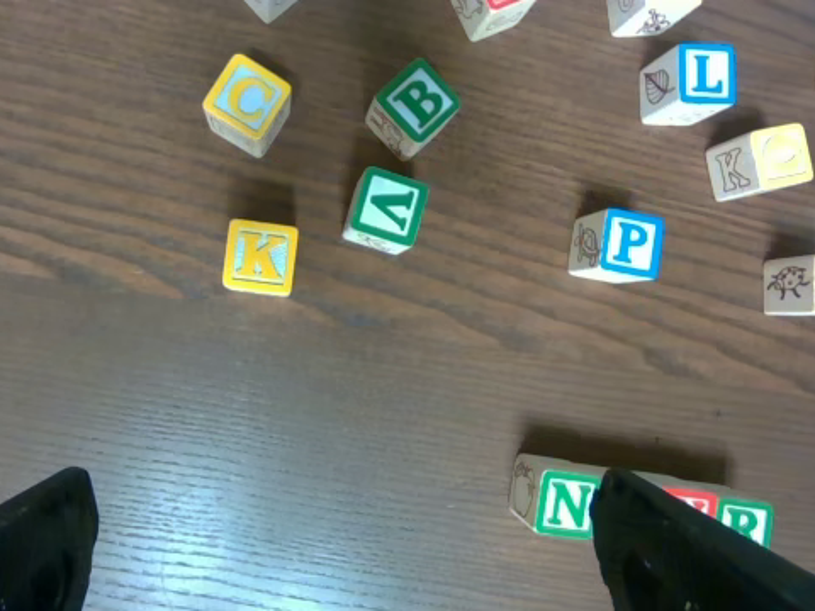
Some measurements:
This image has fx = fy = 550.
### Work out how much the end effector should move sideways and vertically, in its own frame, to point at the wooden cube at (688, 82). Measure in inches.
7 right, 2 up

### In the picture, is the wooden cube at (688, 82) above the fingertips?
Yes

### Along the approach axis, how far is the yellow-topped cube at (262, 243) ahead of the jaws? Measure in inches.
6

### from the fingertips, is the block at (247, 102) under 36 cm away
Yes

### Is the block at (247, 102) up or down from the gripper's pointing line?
up

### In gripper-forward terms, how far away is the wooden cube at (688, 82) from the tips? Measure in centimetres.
22

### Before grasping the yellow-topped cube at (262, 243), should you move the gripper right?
No

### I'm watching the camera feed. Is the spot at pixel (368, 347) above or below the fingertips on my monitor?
Above

